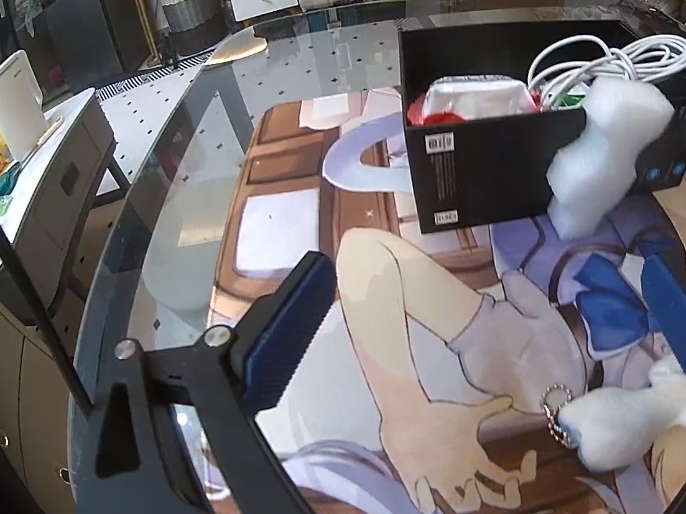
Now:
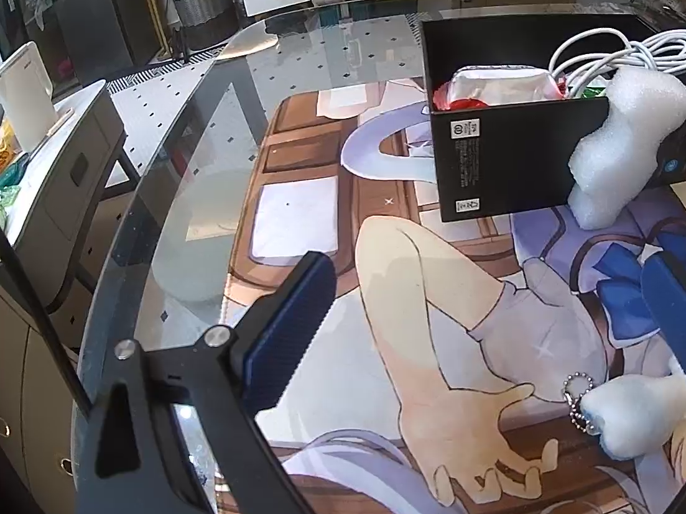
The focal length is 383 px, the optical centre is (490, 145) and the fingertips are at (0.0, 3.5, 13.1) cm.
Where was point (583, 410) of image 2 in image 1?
[561, 422]
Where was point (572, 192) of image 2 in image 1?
[551, 203]
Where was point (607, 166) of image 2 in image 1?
[584, 177]
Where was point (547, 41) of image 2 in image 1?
[526, 50]
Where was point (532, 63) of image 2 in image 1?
[510, 73]
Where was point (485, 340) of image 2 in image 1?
[464, 353]
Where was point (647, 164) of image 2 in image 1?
[625, 174]
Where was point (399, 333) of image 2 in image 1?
[379, 346]
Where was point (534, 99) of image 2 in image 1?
[509, 111]
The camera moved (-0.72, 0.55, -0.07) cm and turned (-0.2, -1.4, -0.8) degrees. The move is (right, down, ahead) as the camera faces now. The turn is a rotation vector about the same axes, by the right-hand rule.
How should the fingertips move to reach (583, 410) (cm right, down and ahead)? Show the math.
In image 1: (561, 422)
Lens distortion: too large to triangulate
Depth ≈ 12.3 cm
Right of the camera ≈ 3.7 cm
Down from the camera ≈ 10.6 cm
From the fingertips = (right, down, depth) - fingertips = (3.7, 10.6, 12.3) - (0.0, 3.5, 13.1) = (3.7, 7.1, -0.8) cm
Is that point where the fingertips would close? no
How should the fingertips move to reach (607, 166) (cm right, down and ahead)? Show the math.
In image 1: (584, 177)
Lens distortion: too large to triangulate
Depth ≈ 17.7 cm
Right of the camera ≈ 5.6 cm
Down from the camera ≈ 1.0 cm
From the fingertips = (right, down, depth) - fingertips = (5.6, 1.0, 17.7) - (0.0, 3.5, 13.1) = (5.6, -2.5, 4.6) cm
Is that point where the fingertips would close? no
